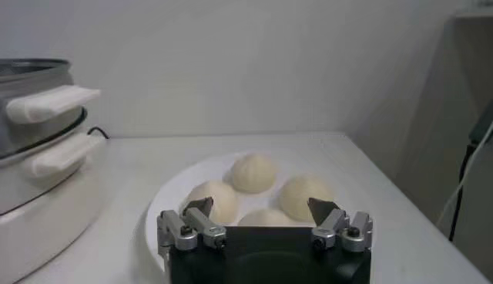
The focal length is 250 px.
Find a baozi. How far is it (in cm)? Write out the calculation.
Location: (253, 171)
Endpoints: (242, 156), (262, 192)
Size in pixels = √((262 - 242)² + (192 - 156)²) = 41 px
Actual size ≈ 7.0 cm
Depth = focal length · actual size / size in pixels = 250 · 7.0 / 41 = 42.7 cm
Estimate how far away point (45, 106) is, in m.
0.25
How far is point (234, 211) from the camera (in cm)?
37.3
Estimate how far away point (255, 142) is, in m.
0.63
